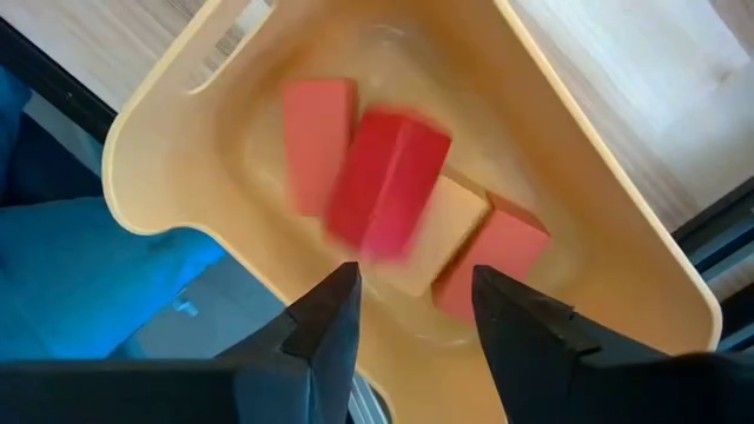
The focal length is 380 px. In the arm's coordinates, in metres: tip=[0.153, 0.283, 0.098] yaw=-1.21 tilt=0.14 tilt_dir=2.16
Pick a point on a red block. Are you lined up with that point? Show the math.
Red block: at (398, 148)
Spot straight below the gripper: (426, 207)
Offset right in the picture ≈ -0.011 m
Offset up in the picture ≈ 0.027 m
Picture right, in the arm's axes = (cos(yaw), sin(yaw)) = (cos(-1.21), sin(-1.21)) = (0.353, -0.936)
Picture up, in the arm's axes = (-sin(yaw), cos(yaw)) = (0.936, 0.353)
Move = offset right * picture right + offset up * picture up = -0.011 * (0.353, -0.936) + 0.027 * (0.936, 0.353) = (0.021, 0.020) m
Goal = tip + move = (0.153, 0.283) + (0.021, 0.020) = (0.174, 0.303) m
Length of the move = sqrt(0.021^2 + 0.020^2) = 0.029 m
Lined up (within 0.02 m)? 0.029 >= 0.02, so no
